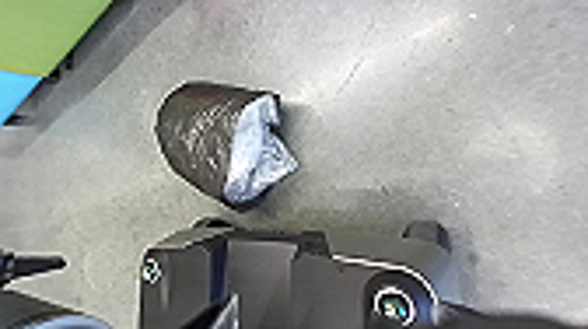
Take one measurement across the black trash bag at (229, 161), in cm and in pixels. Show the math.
True size: about 31.1 cm
Edge pixels: (208, 86), (241, 204)
Size in pixels = sqrt((241 - 208)^2 + (204 - 86)^2) = 123 px
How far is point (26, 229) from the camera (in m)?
1.72
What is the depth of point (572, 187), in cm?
56.8
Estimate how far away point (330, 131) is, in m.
0.80
